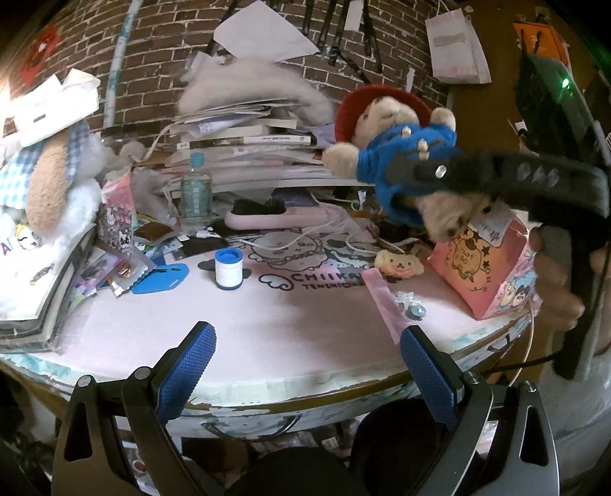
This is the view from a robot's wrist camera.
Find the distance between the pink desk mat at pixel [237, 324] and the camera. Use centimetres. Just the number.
19.9

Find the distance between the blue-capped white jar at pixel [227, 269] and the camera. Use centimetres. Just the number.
22.2

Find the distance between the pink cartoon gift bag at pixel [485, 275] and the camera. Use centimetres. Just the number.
23.7

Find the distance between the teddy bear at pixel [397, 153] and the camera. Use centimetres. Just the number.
13.7

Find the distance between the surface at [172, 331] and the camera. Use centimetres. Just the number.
17.5

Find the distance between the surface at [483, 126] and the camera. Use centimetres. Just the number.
51.3

